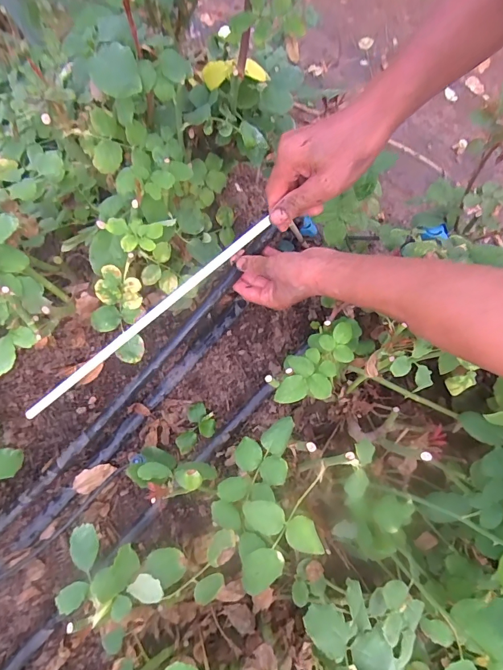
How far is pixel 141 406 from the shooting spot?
1.814 feet

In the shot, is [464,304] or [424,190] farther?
[424,190]

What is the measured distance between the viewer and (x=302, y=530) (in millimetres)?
371

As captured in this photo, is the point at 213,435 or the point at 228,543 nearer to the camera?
the point at 228,543

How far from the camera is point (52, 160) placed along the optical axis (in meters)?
0.426

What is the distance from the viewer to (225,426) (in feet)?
1.778

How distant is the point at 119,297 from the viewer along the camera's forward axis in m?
0.448

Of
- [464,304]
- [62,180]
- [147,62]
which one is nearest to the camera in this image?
[464,304]

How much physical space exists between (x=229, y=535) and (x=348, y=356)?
0.697 ft

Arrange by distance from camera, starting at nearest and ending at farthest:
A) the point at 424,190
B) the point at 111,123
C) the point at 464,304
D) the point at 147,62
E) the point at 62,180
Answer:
the point at 464,304 → the point at 147,62 → the point at 111,123 → the point at 62,180 → the point at 424,190

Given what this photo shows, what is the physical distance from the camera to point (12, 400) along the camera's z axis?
54.7 centimetres

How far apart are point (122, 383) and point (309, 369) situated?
11.67 inches

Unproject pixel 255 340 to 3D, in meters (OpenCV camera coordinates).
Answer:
(0.006, 0.008, 0.594)

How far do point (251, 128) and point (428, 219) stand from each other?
0.908 ft

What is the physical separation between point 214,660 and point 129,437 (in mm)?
270

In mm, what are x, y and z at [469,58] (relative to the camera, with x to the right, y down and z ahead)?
(176, -224, 328)

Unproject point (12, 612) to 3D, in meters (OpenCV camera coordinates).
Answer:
(-0.301, 0.350, 0.510)

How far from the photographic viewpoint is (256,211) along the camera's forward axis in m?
0.726

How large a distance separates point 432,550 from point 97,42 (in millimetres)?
727

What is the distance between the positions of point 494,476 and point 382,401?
0.519 ft

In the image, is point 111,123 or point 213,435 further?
point 213,435

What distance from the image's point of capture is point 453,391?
402mm

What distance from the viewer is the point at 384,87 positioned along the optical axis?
1.086 ft
